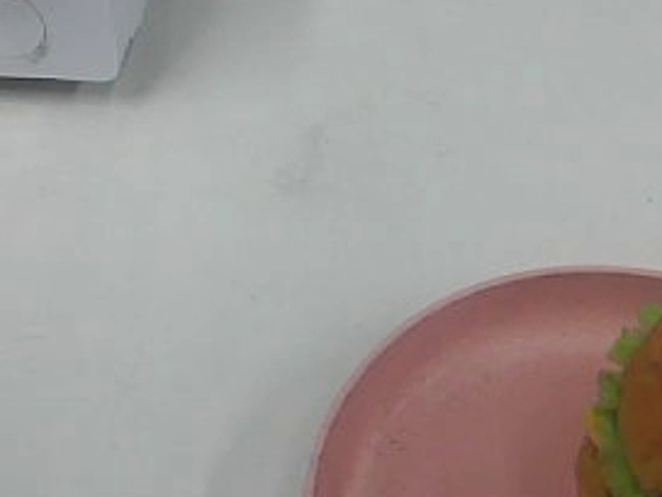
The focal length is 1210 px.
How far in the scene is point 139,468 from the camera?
1.352 ft

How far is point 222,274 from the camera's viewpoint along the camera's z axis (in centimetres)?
47.1

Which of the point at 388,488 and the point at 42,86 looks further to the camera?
the point at 42,86

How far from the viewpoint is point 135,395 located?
0.432 meters

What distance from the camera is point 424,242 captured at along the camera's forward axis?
483mm

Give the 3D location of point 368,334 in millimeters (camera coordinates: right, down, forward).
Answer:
(14, 32, 451)

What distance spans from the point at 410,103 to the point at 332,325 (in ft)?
0.431

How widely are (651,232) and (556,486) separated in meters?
0.133

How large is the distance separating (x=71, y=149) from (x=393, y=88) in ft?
0.474

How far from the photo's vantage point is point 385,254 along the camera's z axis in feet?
1.571

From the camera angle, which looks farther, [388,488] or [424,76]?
[424,76]

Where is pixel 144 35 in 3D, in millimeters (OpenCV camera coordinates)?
(-88, -100, 572)

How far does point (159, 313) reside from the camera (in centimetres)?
45.8

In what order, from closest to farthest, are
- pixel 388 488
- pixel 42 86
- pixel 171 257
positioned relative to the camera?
pixel 388 488, pixel 171 257, pixel 42 86

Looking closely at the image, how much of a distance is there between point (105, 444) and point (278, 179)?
0.469 ft

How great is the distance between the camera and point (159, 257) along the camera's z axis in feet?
1.568

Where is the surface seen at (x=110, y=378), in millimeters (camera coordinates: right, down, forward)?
(-79, 47, 437)

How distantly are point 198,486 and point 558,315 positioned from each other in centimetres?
14.0

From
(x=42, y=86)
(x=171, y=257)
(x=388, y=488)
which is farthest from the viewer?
(x=42, y=86)

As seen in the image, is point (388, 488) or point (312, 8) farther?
point (312, 8)

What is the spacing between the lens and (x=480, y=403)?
418 mm

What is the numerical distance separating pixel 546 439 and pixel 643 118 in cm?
18.4

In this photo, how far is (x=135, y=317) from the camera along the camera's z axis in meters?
0.457
